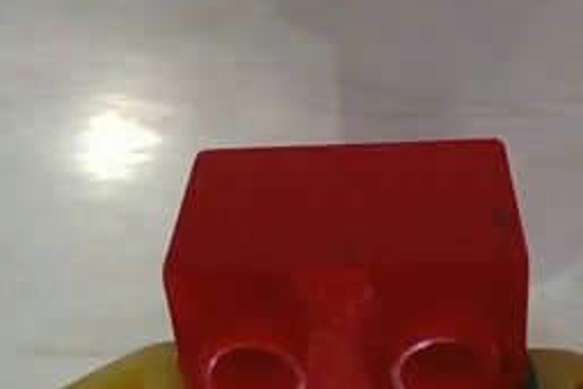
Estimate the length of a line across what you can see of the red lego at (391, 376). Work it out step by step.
Actual size: about 3.0 cm
Edge pixels: (184, 376), (524, 376)
Size in pixels = 524 - 184 = 340 px
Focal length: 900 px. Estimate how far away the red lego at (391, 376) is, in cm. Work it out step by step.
Depth = focal length * actual size / size in pixels = 900 * 3.0 / 340 = 7.9 cm
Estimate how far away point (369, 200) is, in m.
0.08
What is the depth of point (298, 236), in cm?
7.9
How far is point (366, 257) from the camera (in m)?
0.08
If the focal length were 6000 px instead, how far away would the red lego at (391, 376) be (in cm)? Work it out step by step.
Depth = focal length * actual size / size in pixels = 6000 * 3.0 / 340 = 52.9 cm
